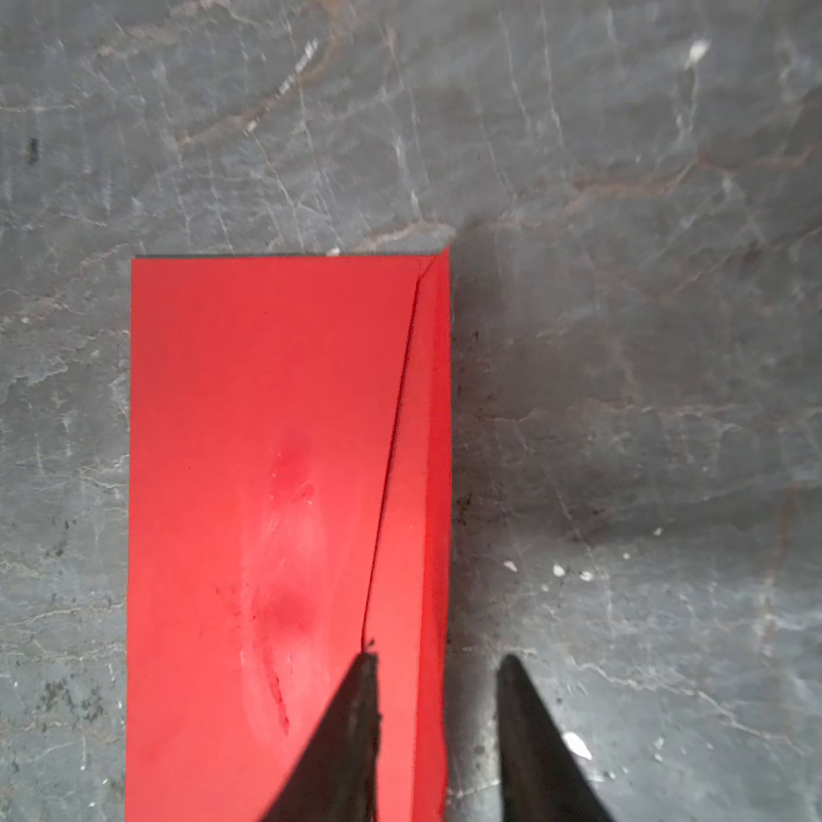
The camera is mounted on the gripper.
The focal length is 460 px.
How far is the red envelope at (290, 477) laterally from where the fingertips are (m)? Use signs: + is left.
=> 0.045
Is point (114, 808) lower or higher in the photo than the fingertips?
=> lower
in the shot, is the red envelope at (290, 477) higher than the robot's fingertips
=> yes
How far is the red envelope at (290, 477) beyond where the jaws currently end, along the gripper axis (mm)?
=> 62
